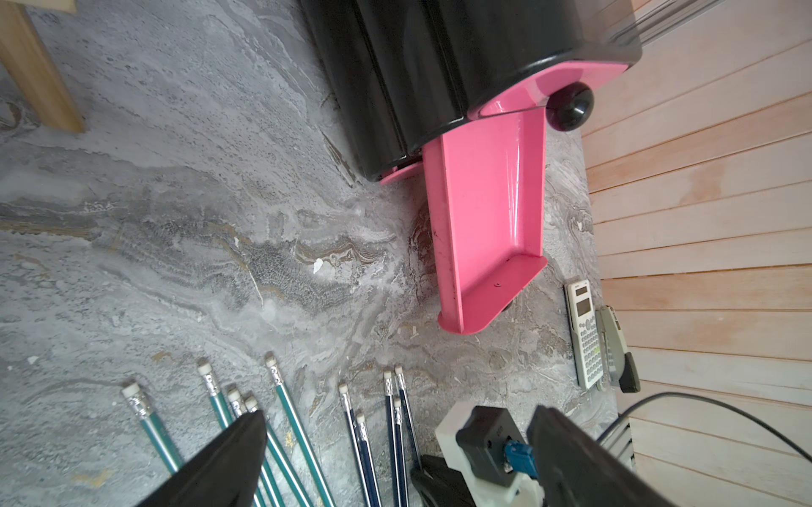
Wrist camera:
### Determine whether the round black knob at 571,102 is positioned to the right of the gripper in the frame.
Yes.

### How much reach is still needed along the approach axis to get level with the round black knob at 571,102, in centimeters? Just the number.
16.0

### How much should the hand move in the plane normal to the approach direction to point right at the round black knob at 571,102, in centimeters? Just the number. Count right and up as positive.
(12.0, 8.9)

